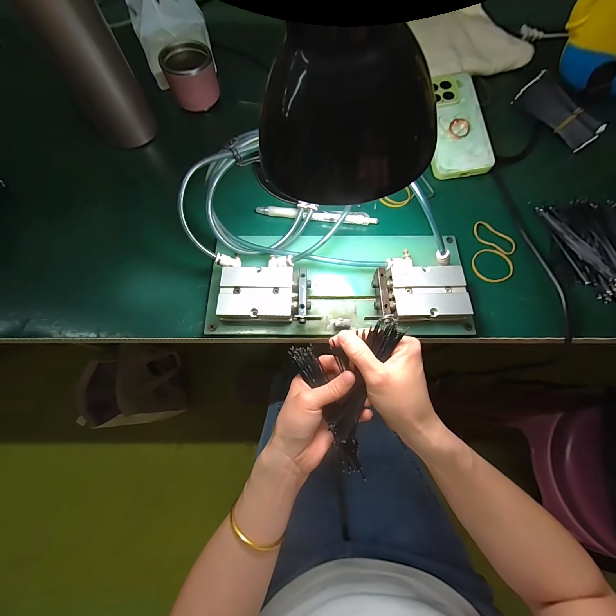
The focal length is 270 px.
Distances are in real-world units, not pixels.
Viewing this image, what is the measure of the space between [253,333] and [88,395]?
772 millimetres

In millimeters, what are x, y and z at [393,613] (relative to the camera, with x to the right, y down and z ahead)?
(92, 326, 291)

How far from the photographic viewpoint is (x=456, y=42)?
417mm

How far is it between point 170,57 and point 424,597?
2.466 ft

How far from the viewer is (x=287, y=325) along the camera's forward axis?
28.5 cm

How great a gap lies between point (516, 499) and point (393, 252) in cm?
25.6

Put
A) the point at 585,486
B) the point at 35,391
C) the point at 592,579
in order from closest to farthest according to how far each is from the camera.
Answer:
the point at 592,579 < the point at 585,486 < the point at 35,391

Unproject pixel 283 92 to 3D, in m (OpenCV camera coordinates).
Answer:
(-0.013, -0.113, 0.143)

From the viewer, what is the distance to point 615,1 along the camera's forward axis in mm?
329

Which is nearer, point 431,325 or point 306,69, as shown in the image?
point 306,69

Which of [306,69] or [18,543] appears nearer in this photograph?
[306,69]

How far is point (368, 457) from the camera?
42.8 cm

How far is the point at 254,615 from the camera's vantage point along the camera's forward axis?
0.253 metres

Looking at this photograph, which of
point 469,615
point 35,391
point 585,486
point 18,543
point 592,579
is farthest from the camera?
point 35,391

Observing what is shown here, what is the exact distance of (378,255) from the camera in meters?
0.306

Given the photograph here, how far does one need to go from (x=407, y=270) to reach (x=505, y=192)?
0.203m

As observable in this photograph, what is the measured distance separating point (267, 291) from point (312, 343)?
72mm

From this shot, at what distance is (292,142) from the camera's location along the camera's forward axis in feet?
0.514

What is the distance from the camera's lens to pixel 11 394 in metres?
1.084

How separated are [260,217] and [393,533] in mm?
476

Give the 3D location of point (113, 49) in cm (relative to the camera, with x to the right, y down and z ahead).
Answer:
(-21.8, -29.0, 30.6)

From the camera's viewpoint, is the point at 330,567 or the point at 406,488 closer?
the point at 330,567

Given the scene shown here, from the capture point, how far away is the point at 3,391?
41.58 inches
